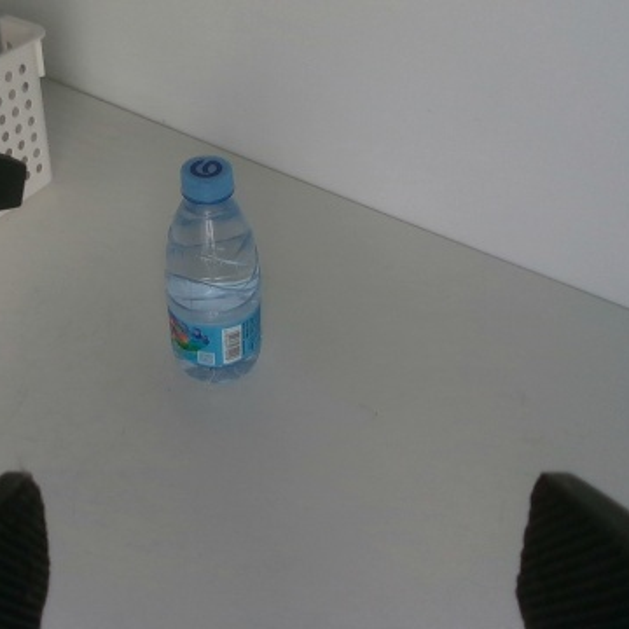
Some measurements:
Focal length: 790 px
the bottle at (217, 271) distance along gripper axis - 36.1 centimetres.
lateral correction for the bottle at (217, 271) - Left: 2.6 centimetres.
